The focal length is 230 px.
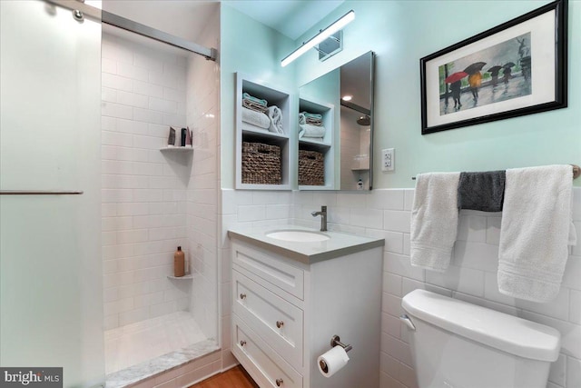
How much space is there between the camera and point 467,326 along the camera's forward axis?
76 cm

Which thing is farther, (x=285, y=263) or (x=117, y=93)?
(x=117, y=93)

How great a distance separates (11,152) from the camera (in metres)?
0.90

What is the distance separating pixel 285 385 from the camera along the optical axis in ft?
3.59

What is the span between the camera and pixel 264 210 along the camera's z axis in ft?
5.57

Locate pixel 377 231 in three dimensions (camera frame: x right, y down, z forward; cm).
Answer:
(48, 20, 128)

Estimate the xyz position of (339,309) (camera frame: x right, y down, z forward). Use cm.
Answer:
(22, 52, 105)

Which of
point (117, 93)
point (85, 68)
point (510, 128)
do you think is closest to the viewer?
point (510, 128)

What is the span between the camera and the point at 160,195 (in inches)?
82.3

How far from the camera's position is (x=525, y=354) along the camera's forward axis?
2.16 ft

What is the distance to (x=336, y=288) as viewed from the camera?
40.5 inches

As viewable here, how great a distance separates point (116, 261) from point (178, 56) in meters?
1.89

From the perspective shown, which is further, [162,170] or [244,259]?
[162,170]

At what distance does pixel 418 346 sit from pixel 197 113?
2.07 m

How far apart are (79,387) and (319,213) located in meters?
1.47

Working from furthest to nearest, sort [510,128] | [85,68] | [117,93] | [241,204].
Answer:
1. [117,93]
2. [241,204]
3. [85,68]
4. [510,128]

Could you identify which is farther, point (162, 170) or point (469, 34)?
point (162, 170)

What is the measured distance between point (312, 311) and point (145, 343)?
1.53m

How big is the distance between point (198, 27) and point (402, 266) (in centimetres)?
217

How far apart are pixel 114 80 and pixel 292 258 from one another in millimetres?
2074

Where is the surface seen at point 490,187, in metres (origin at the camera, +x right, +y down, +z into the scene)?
(0.73, -0.02, 0.84)

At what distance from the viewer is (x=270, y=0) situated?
58.8 inches

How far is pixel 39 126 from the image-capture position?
946 mm
